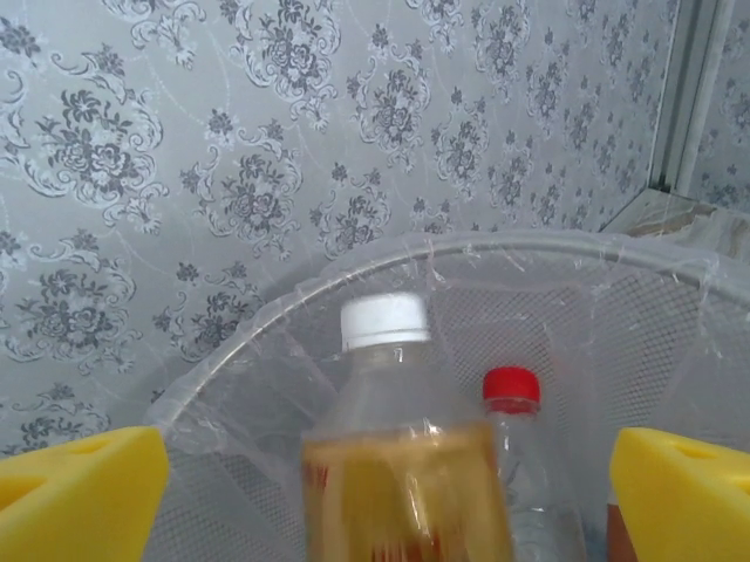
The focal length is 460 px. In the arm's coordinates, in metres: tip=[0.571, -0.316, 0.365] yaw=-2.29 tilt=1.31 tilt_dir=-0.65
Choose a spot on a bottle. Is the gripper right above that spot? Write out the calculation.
Bottle: at (402, 486)
Going straight down, the gripper lands at: (433, 546)
Gap right in the picture ~ -0.006 m
Gap up in the picture ~ 0.013 m
Picture right, in the arm's axes = (cos(yaw), sin(yaw)) = (cos(-2.29), sin(-2.29)) = (-0.659, -0.752)
Picture up, in the arm's axes = (-sin(yaw), cos(yaw)) = (0.752, -0.659)
Move = gap right * picture right + gap up * picture up = -0.006 * (-0.659, -0.752) + 0.013 * (0.752, -0.659) = (0.014, -0.004) m
New position = tip + move = (0.571, -0.316) + (0.014, -0.004) = (0.585, -0.320) m
Distance to move = sqrt(0.014**2 + (-0.004)**2) = 0.015 m
Lined up (within 0.02 m)? 0.015 < 0.02, so yes
